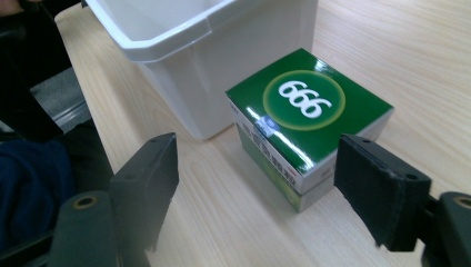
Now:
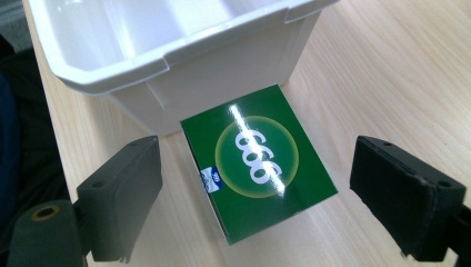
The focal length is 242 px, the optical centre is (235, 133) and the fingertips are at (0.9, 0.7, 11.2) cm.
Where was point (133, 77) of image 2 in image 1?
[185, 39]
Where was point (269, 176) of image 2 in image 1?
[320, 109]
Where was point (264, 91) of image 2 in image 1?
[294, 54]
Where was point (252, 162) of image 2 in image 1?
[300, 103]
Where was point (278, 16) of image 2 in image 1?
out of view
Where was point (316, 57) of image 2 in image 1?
[326, 48]
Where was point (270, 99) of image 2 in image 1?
[302, 58]
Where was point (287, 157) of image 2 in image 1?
[332, 93]
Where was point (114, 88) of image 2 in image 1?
[169, 53]
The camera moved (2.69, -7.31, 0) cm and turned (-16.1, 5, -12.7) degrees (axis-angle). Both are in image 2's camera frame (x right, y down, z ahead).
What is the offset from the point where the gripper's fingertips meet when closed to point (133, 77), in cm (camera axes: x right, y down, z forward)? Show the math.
In image 1: (185, 39)
Lens distortion: small
With the camera's turn undone = (185, 39) rotated by (16.1, -5, 12.7) degrees = (186, -68)
Disparity in y = -68 - 77 = -145 px
Pixels from centre = -68 - 133 = -201 px
Depth = (focal length · move down - pixels from centre · move ahead) / disparity = (242 · (-7.31) - (-201) · 0) / (-145) = (-1769.02 - 0) / (-145) = -1769.02 / (-145) = 12.2 cm
Right of the camera = (x - centre x) · depth / focal length = (133 - 235) · 12.2 / 242 = -5.1 cm
Down from the camera = (y - centre y) · depth / focal length = (77 - 133) · 12.2 / 242 = -2.8 cm
From the fingertips = (right, down, depth) - fingertips = (-5.1, -2.8, 12.2) - (0.9, 0.7, 11.2) = (-6.0, -3.5, 1.0) cm
Between the fingers? no
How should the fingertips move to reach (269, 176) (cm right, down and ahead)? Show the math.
In image 1: (320, 109)
Lens distortion: small
With the camera's turn undone = (320, 109) rotated by (16.1, -5, 12.7) degrees = (312, 57)
Disparity in y = 57 - 176 = -119 px
Pixels from centre = 57 - 133 = -76 px
Depth = (focal length · move down - pixels from centre · move ahead) / disparity = (242 · (-7.31) - (-76) · 0) / (-119) = (-1769.02 - 0) / (-119) = -1769.02 / (-119) = 14.9 cm
Right of the camera = (x - centre x) · depth / focal length = (269 - 235) · 14.9 / 242 = 2.1 cm
Down from the camera = (y - centre y) · depth / focal length = (176 - 133) · 14.9 / 242 = 2.6 cm
From the fingertips = (right, down, depth) - fingertips = (2.1, 2.6, 14.9) - (0.9, 0.7, 11.2) = (1.2, 1.9, 3.7) cm
Between the fingers? no
